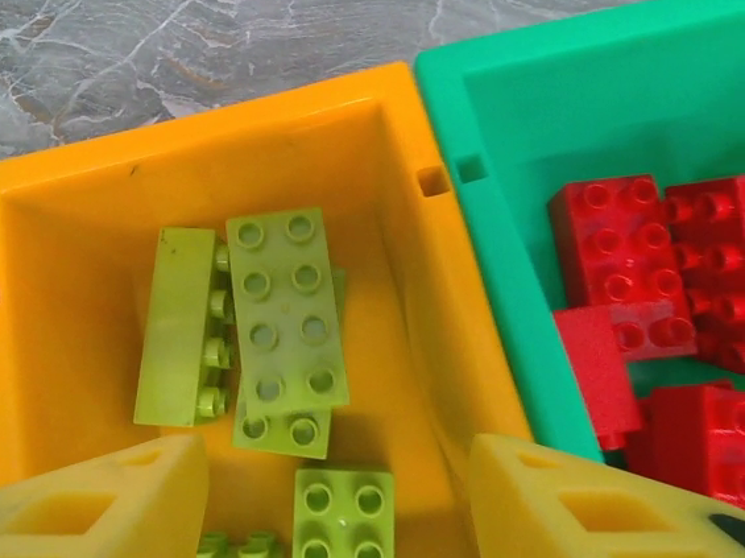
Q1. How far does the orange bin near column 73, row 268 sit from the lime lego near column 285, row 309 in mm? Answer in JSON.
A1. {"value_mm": 65}

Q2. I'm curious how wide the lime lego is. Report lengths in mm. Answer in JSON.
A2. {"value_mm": 32}

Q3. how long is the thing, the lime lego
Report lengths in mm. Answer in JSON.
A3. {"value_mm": 62}

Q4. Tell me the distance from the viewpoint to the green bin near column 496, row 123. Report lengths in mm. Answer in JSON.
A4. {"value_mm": 155}

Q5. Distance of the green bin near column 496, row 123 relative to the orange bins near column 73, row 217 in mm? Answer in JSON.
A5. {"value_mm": 126}

